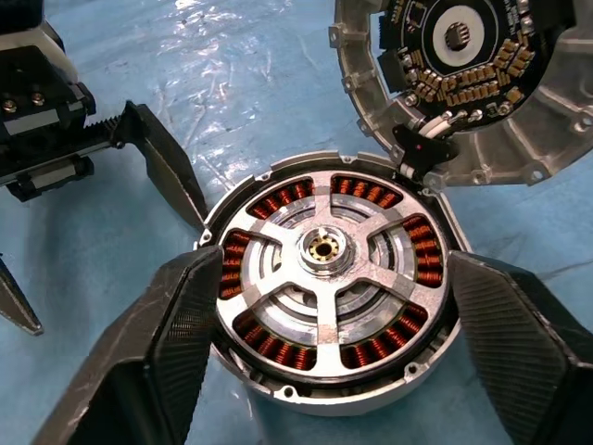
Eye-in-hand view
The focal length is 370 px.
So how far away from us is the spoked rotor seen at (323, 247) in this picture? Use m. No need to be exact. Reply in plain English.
The spoked rotor seen at (323, 247) sits 0.13 m from the camera.

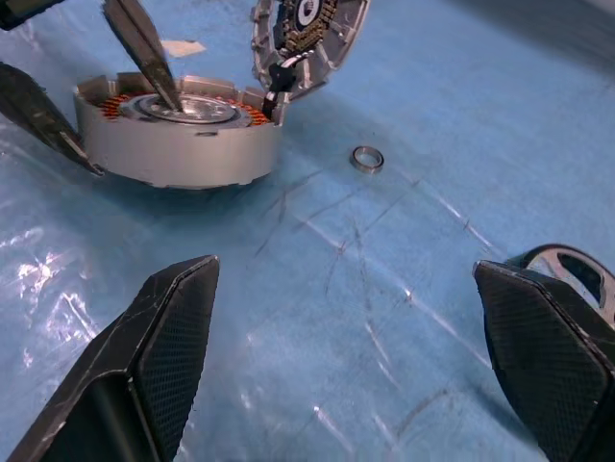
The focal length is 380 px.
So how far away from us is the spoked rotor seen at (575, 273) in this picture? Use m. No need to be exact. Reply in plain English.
The spoked rotor seen at (575, 273) sits 0.17 m from the camera.

